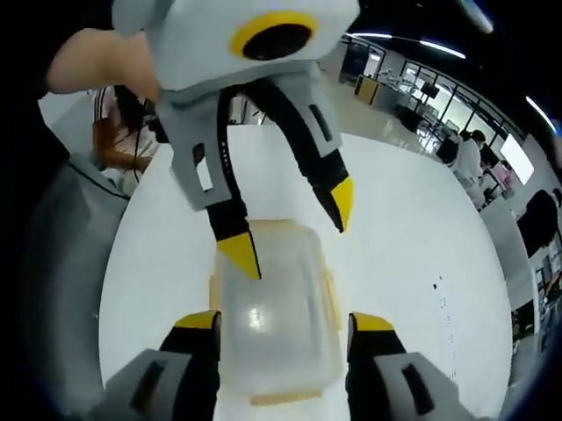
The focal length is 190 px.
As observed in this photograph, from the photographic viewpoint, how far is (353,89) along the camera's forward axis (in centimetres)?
423.6

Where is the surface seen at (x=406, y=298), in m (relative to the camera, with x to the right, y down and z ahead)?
(0.203, 0.122, 0.234)

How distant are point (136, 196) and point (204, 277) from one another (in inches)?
9.33

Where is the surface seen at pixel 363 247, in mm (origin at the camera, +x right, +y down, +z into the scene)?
(136, 39, 282)

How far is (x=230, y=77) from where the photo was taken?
5.7cm

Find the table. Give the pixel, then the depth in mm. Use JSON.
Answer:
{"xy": [413, 237], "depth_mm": 310}

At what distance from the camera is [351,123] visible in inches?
97.62

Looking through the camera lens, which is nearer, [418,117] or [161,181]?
[161,181]

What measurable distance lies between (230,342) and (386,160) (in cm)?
57.6

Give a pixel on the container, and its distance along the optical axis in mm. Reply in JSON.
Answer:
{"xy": [274, 307], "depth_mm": 216}

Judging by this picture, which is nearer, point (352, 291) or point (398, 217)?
point (352, 291)

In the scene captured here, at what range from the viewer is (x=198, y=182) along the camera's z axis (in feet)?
0.28

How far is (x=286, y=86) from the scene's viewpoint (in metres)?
0.08

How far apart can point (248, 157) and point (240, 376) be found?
39.5cm

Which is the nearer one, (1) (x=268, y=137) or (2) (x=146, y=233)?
(2) (x=146, y=233)

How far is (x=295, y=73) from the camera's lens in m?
0.07

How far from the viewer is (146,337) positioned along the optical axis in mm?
160

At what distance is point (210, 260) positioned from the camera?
0.789 feet

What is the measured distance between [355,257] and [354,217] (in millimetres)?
80
